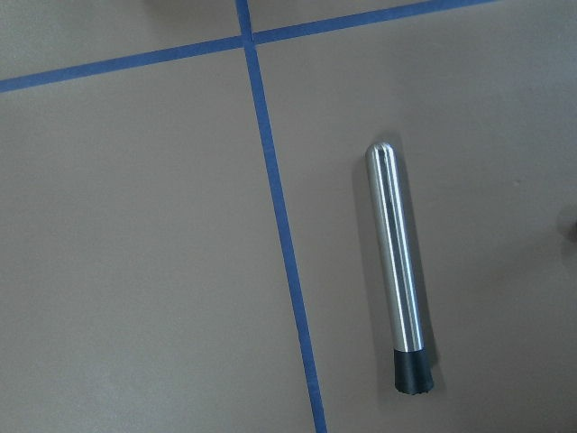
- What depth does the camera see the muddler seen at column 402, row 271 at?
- 345 millimeters
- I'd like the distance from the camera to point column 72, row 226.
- 358 millimeters
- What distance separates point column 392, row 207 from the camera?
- 344 millimeters
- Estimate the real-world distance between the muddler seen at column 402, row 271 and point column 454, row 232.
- 62 millimeters
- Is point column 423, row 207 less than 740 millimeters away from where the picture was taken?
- Yes
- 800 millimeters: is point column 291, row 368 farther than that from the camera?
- No
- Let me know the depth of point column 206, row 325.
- 365 millimeters
